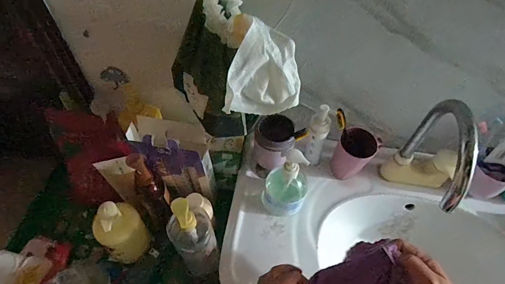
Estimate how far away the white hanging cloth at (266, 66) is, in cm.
47.7
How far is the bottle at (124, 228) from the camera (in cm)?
63.3
